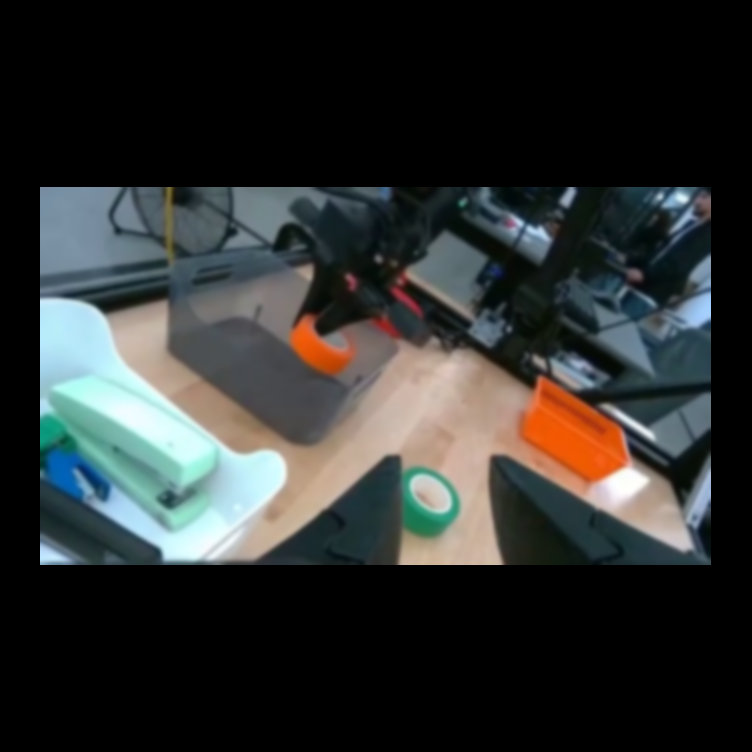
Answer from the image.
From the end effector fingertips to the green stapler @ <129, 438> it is 23.2 cm.
